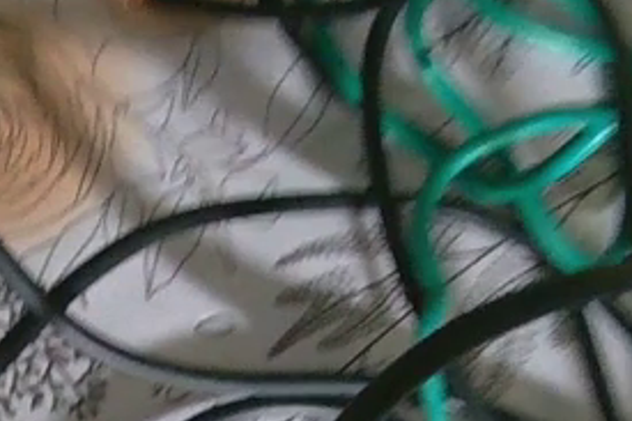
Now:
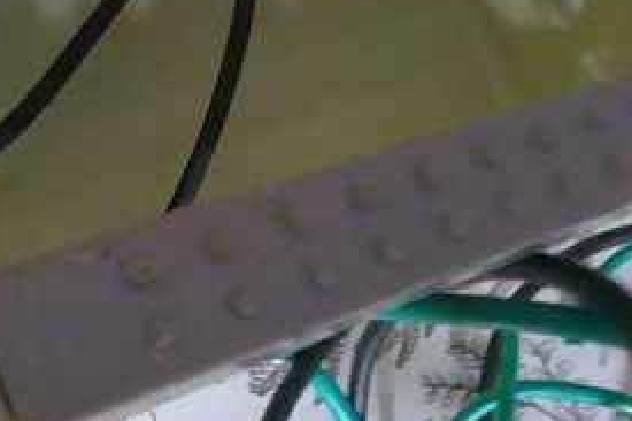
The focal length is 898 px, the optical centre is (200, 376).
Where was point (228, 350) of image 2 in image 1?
moved
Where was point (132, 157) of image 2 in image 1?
out of view
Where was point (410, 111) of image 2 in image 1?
out of view
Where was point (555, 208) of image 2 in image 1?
moved
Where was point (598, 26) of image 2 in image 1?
out of view
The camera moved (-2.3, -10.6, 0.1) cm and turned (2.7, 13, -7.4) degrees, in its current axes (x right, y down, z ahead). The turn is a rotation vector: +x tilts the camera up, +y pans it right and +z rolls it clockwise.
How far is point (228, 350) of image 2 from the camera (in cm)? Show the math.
Same point in image 1: it moved, so can't triangulate
Estimated depth ~ 6.0 cm
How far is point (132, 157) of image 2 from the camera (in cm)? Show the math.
Same point in image 1: out of view, so can't triangulate
Estimated depth ~ 15.3 cm
